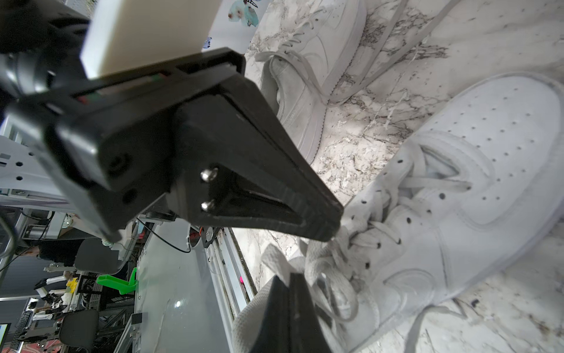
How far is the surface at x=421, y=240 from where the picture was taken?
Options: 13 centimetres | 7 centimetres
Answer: 13 centimetres
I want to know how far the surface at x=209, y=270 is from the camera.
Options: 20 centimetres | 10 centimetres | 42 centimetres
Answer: 42 centimetres
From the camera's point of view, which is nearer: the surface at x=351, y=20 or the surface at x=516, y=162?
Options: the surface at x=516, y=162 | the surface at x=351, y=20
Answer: the surface at x=516, y=162
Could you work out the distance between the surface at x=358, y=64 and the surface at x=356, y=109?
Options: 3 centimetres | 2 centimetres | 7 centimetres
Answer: 7 centimetres
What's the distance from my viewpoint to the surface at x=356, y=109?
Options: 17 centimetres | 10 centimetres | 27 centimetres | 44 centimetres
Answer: 27 centimetres
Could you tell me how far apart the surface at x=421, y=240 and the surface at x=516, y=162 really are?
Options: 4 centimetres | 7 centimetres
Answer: 7 centimetres
